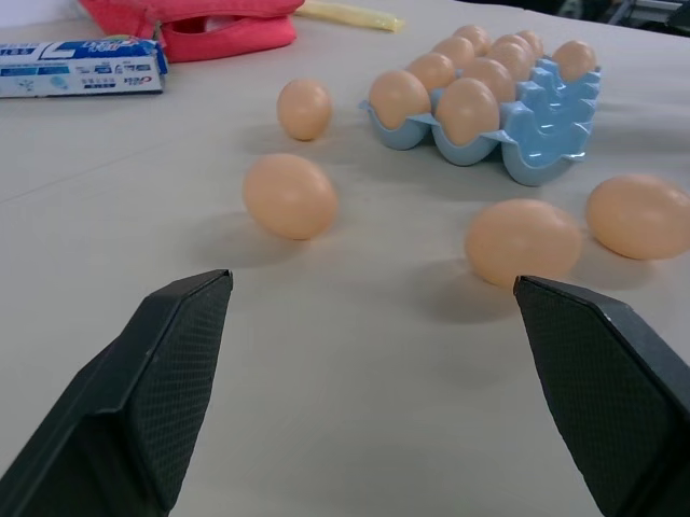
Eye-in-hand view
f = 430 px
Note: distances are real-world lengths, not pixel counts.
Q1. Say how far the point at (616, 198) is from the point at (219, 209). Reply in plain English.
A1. They're about 0.203 m apart.

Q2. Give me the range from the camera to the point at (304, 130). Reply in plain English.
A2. Roughly 0.293 m from the viewpoint.

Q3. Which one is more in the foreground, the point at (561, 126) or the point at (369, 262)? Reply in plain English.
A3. That's the point at (369, 262).

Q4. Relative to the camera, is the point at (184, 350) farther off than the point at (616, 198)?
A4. no

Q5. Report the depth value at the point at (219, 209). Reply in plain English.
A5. That's 0.239 m.

